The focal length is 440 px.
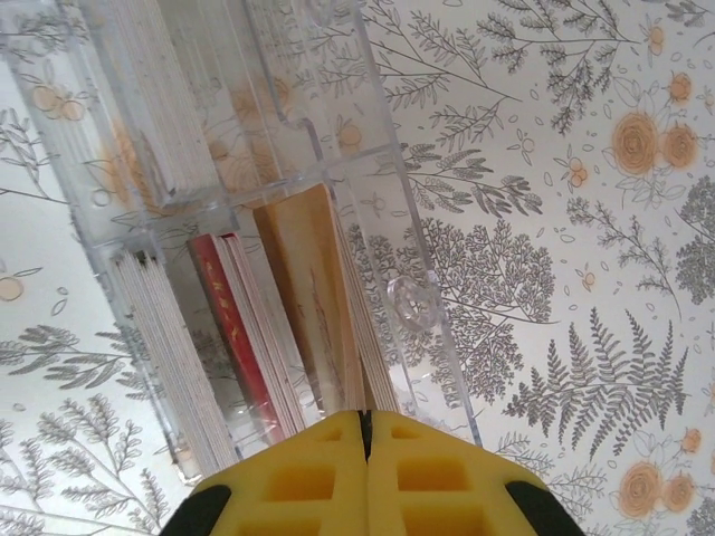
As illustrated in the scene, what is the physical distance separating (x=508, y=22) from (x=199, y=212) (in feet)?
0.648

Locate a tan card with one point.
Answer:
(313, 302)

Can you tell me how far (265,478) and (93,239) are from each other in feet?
0.518

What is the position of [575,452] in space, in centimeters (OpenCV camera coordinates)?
(13.9, 12.0, 28.0)

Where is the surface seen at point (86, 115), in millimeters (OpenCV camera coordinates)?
(-113, -63, 178)

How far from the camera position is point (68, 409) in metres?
0.183

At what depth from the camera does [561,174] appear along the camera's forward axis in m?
0.261

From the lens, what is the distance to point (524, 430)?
0.265m

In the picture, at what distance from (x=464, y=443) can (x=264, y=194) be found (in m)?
0.158

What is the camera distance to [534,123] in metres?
0.252

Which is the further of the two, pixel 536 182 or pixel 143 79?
pixel 536 182

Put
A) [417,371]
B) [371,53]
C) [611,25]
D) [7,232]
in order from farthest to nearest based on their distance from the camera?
[611,25] > [417,371] > [371,53] > [7,232]

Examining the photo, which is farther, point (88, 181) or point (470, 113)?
point (470, 113)

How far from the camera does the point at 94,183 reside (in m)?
0.181

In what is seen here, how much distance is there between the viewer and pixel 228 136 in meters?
0.197

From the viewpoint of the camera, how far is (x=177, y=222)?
192 millimetres

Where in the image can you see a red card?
(229, 324)

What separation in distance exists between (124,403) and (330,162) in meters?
0.144

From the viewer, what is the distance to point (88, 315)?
0.183 metres
